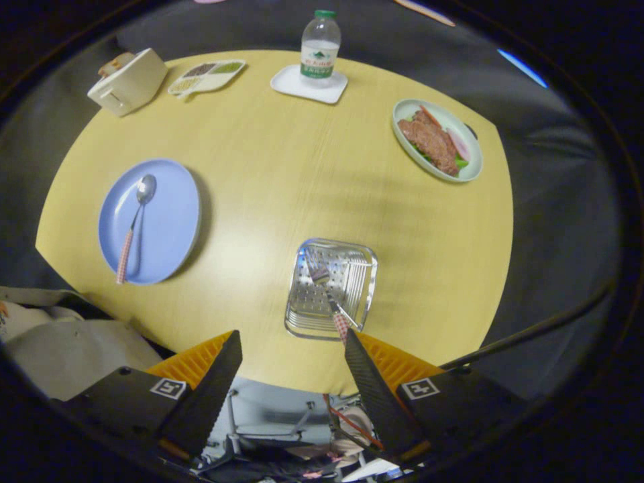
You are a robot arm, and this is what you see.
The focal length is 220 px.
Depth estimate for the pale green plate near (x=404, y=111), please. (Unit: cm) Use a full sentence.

The camera is separated from the pale green plate near (x=404, y=111) by 33.3 centimetres.

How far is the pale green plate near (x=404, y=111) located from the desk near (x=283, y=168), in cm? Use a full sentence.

The 3D distance between the pale green plate near (x=404, y=111) and the desk near (x=283, y=168) comes to 27.6 centimetres.

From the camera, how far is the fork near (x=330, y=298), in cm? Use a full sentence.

In this image, the depth of the fork near (x=330, y=298) is roughly 27.5 centimetres.

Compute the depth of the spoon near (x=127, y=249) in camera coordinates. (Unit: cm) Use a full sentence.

The distance from the camera to the spoon near (x=127, y=249) is 23.3 centimetres.

